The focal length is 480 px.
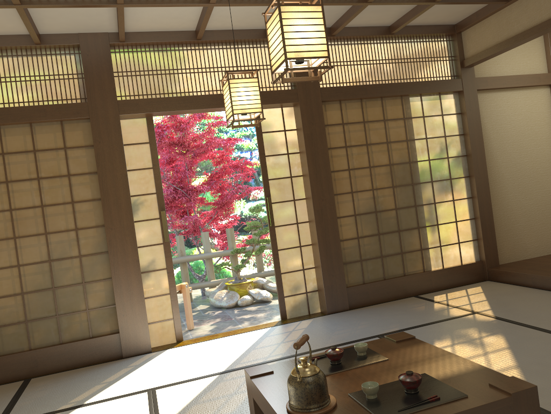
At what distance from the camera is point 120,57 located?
453 cm

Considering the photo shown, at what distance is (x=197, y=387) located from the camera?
3.38 metres

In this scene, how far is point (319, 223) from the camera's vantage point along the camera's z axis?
4.98 m

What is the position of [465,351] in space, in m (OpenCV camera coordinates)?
(1.35, 1.02, 3.40)

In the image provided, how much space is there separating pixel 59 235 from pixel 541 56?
5936 millimetres

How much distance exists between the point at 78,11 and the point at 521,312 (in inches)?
178

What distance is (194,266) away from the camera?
10.9 meters

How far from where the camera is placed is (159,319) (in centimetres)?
468

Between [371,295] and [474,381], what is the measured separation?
3095mm

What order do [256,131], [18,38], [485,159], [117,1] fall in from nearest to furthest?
[117,1] → [18,38] → [256,131] → [485,159]

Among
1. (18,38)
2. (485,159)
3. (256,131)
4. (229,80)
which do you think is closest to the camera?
(229,80)

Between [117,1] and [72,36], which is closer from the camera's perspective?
[117,1]

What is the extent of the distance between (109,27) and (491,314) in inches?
167

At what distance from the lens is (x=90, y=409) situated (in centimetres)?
324

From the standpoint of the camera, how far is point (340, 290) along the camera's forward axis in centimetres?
502

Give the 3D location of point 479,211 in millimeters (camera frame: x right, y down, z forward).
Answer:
(2379, 47, 5559)

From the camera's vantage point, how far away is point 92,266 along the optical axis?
4409 mm

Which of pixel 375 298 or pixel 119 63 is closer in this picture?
pixel 119 63

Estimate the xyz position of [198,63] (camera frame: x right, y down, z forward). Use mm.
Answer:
(-768, -1427, 4747)

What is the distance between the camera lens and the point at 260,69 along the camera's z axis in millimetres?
4932

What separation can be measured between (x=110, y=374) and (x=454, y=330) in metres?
2.85

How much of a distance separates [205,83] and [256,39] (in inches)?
27.4

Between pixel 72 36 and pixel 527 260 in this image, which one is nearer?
pixel 72 36
